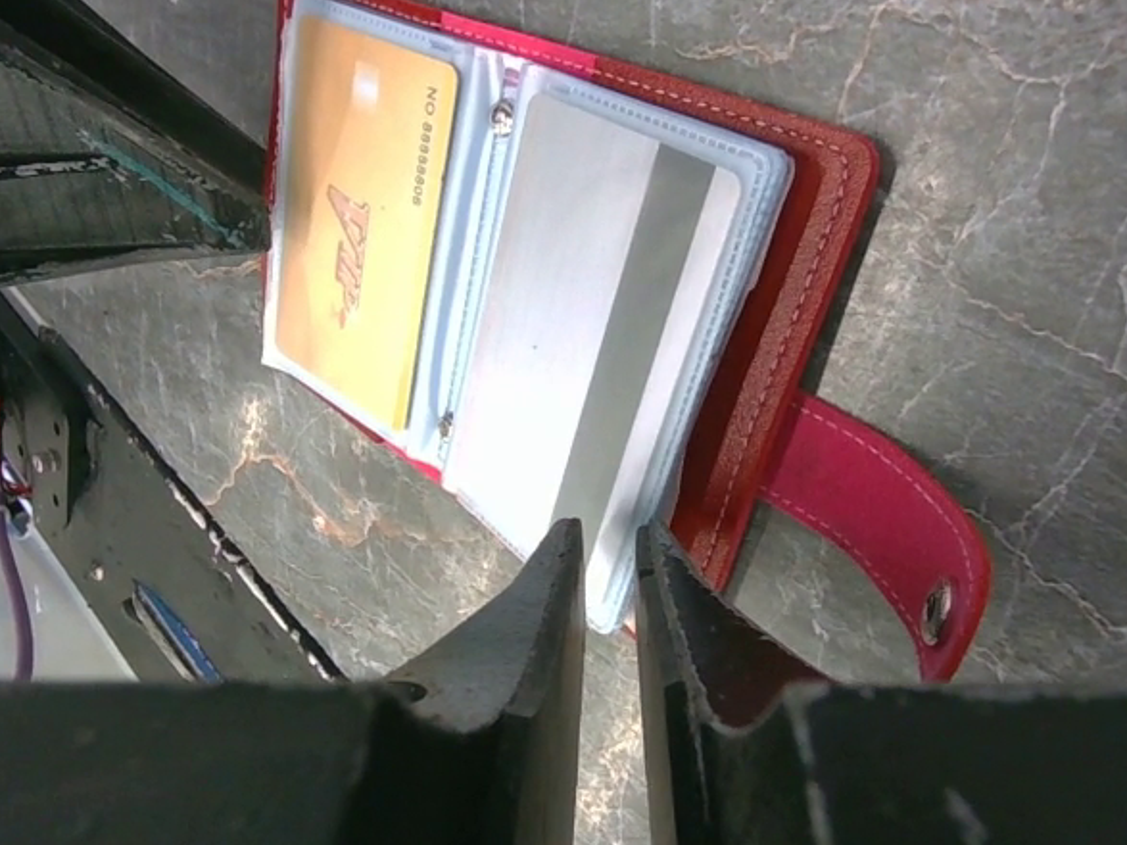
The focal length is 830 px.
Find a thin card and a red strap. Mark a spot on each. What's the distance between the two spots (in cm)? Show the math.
Thin card: pixel (369, 91), depth ≈ 18.0 cm
Red strap: pixel (845, 481), depth ≈ 13.9 cm
Gap across the image ≈ 12.4 cm
Depth gap = 18.0 - 13.9 = 4.1 cm
Total distance = √(gap across the image² + depth gap²) = √(12.4² + 4.1²) = 13.1 cm
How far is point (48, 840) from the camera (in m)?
0.031
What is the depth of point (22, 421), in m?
0.379
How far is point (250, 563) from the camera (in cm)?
28.8
